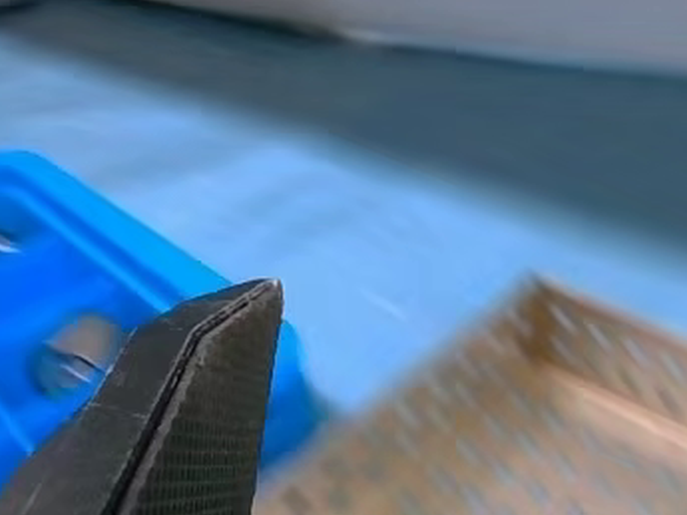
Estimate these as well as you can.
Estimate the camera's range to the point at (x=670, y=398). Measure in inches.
The camera is 10.4in from the point at (x=670, y=398).
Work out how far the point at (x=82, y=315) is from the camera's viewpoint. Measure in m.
About 0.315m.
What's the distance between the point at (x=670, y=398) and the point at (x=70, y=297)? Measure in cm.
About 23.6cm, straight-line.
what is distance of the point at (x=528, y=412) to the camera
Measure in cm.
The point at (x=528, y=412) sits about 27.6cm away.
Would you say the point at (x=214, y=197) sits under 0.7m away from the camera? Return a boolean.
True
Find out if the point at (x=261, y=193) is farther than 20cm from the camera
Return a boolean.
True
